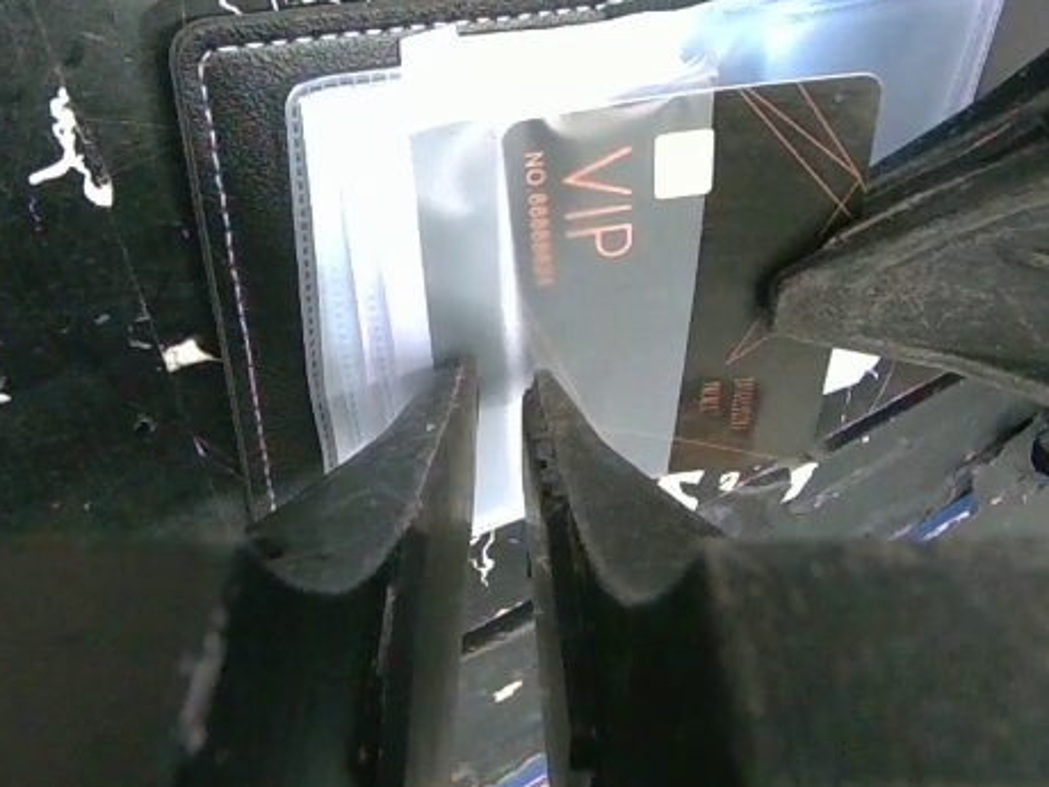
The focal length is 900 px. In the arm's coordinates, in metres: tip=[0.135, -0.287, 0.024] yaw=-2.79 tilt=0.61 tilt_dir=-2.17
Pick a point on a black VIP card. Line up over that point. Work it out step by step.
Black VIP card: pixel (651, 208)
Where the gripper would land: (484, 375)
Gap right in the picture ≈ 0.024 m
Gap up in the picture ≈ 0.031 m
Picture right, in the arm's axes = (cos(yaw), sin(yaw)) = (cos(-2.79), sin(-2.79)) = (-0.939, -0.344)
Picture up, in the arm's axes = (-sin(yaw), cos(yaw)) = (0.344, -0.939)
Move = gap right × picture right + gap up × picture up = 0.024 × (-0.939, -0.344) + 0.031 × (0.344, -0.939) = (-0.012, -0.037) m
New position = tip + move = (0.135, -0.287) + (-0.012, -0.037) = (0.123, -0.324) m
Distance to move = √((-0.012)² + (-0.037)²) = 0.039 m
Lined up to begin with (within 0.02 m)? 0.039 ≥ 0.02, so no
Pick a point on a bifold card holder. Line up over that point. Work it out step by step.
Bifold card holder: pixel (833, 14)
Where the gripper would land: (484, 375)
Gap right in the picture ≈ 0.072 m
Gap up in the picture ≈ 0.051 m
Picture right, in the arm's axes = (cos(yaw), sin(yaw)) = (cos(-2.79), sin(-2.79)) = (-0.939, -0.344)
Picture up, in the arm's axes = (-sin(yaw), cos(yaw)) = (0.344, -0.939)
Move = gap right × picture right + gap up × picture up = 0.072 × (-0.939, -0.344) + 0.051 × (0.344, -0.939) = (-0.050, -0.073) m
New position = tip + move = (0.135, -0.287) + (-0.050, -0.073) = (0.085, -0.360) m
Distance to move = √((-0.050)² + (-0.073)²) = 0.088 m
Lined up to begin with (within 0.02 m)? 0.088 ≥ 0.02, so no
